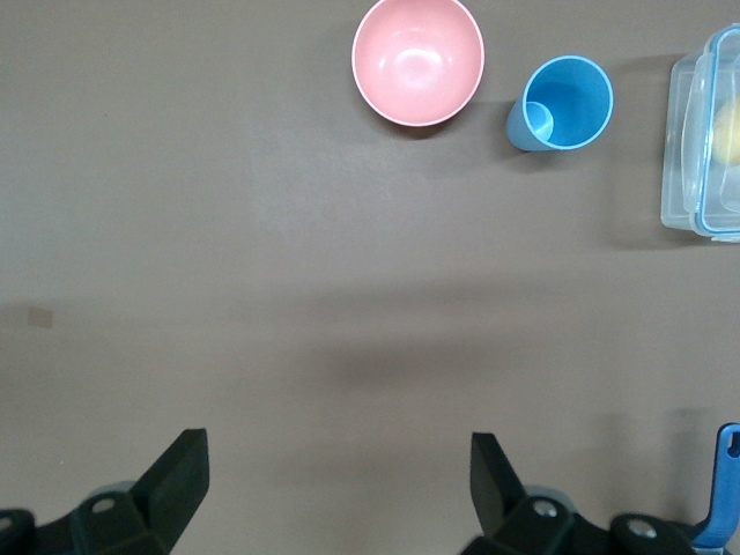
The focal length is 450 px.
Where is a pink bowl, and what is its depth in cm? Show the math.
Location: (417, 49)
Edge pixels: (352, 63), (483, 63)
Size in pixels = 483 − 352 = 131 px
Real size ≈ 13.4 cm
Depth = focal length × real size / size in pixels = 450 × 13.4 / 131 = 46.0 cm
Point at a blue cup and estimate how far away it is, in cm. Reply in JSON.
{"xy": [561, 112], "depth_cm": 48.5}
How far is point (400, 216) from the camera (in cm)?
52.8
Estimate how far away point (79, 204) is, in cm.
53.2
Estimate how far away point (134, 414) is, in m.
0.567
